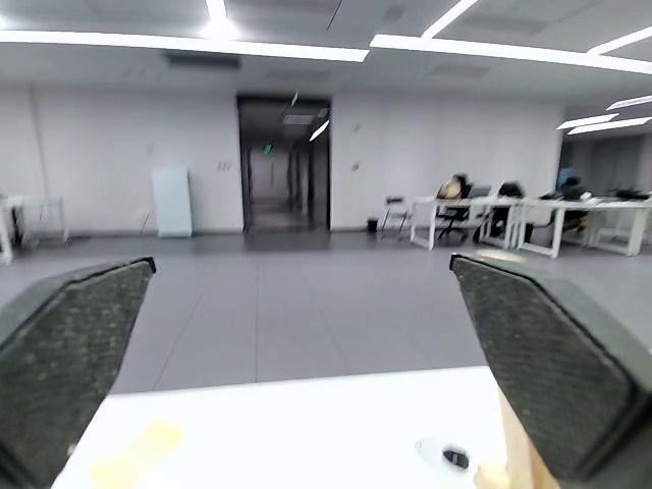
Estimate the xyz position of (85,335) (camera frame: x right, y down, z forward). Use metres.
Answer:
(-0.060, 0.020, 0.078)

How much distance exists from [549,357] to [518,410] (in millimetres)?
20

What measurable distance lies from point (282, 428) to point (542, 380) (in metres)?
0.367

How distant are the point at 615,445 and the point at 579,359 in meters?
0.018

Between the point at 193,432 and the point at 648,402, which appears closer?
the point at 648,402

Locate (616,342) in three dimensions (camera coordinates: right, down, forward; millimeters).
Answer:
(59, 18, 62)

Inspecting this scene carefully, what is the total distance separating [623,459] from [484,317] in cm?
3.9

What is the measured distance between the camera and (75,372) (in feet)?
0.248

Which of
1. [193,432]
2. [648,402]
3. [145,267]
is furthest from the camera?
[193,432]

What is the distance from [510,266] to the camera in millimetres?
83

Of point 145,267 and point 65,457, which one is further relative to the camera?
point 145,267

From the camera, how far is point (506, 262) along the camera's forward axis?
3.47 inches

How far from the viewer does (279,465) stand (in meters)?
0.331

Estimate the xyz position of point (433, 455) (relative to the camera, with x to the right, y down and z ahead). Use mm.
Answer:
(126, 225, 347)

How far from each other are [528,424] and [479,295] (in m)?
0.034

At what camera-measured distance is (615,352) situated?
0.197ft

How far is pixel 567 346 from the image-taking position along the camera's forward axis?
6.7cm

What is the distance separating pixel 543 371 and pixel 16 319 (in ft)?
0.385

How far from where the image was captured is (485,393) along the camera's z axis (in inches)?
17.29

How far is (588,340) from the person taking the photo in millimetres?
63

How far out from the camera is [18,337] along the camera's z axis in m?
0.062

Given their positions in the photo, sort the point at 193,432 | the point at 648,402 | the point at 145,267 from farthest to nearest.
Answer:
the point at 193,432, the point at 145,267, the point at 648,402
